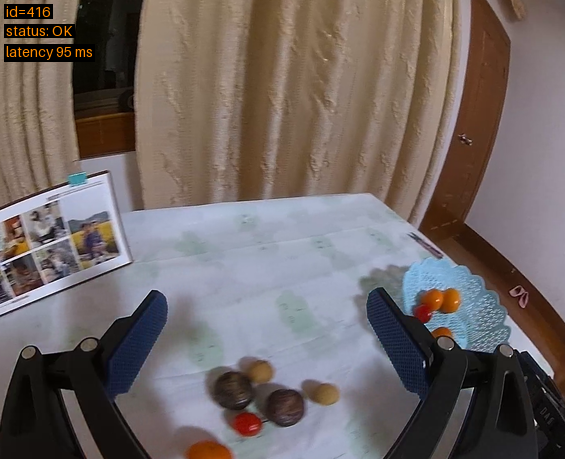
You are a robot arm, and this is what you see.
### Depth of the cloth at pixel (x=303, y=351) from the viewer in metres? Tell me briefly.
Maybe 0.269 m.

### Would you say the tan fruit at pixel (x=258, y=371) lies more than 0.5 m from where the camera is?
no

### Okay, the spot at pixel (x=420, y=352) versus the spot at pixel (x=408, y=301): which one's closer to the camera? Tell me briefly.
The spot at pixel (x=420, y=352) is in front.

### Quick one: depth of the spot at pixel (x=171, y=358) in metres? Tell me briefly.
Approximately 0.228 m.

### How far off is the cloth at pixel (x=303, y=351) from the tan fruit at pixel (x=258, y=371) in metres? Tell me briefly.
~0.068 m

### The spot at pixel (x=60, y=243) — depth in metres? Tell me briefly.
0.239 m from the camera.

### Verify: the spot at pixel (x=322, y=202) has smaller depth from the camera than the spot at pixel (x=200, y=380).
no

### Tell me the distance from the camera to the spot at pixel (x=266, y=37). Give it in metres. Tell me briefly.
0.482 m.

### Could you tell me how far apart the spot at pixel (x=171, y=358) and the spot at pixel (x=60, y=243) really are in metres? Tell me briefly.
Just about 0.218 m.

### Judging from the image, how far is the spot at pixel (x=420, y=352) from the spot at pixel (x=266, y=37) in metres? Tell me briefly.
The distance is about 0.663 m.

